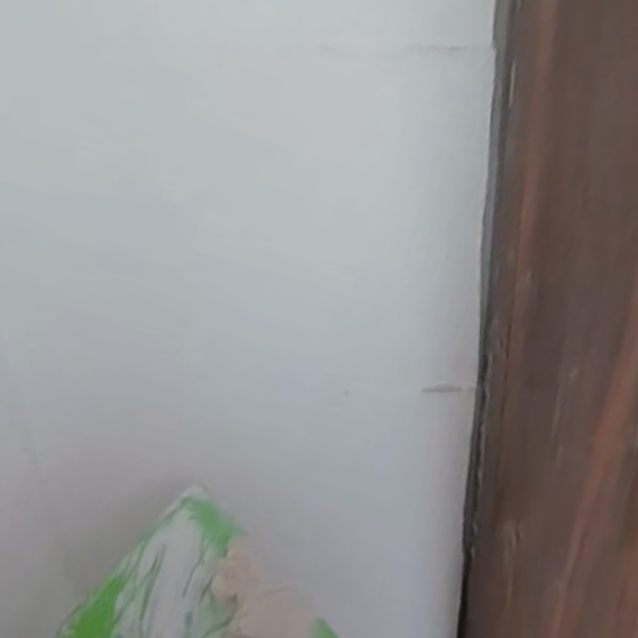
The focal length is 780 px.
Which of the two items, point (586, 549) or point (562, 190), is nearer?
point (562, 190)

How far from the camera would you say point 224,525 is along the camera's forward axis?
0.453 m

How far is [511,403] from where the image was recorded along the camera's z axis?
435 millimetres

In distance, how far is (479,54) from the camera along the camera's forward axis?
1.226 feet

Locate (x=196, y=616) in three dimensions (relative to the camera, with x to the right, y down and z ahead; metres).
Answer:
(-0.065, 0.159, 0.423)

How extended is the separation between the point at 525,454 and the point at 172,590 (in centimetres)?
21.3

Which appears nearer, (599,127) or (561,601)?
(599,127)

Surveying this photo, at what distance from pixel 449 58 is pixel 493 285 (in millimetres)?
126

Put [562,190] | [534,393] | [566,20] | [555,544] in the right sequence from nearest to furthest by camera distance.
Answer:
[566,20] → [562,190] → [534,393] → [555,544]

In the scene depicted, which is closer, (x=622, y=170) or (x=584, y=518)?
(x=622, y=170)

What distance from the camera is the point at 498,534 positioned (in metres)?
0.490

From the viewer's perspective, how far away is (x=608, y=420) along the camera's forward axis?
0.463 meters

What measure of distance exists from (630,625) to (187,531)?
37.3 centimetres

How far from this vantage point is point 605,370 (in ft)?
1.450

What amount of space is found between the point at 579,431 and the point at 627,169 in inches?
6.40

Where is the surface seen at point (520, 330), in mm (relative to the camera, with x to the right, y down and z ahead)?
(108, 6, 411)

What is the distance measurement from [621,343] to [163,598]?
0.955ft

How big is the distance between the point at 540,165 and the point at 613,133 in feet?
0.134

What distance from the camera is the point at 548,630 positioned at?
559mm

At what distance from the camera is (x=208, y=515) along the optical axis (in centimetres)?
45.7

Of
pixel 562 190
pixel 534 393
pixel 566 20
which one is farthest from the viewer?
pixel 534 393

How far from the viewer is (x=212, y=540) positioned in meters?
0.448

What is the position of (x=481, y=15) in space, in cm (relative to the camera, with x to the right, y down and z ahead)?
(7.7, -14.4, 36.6)
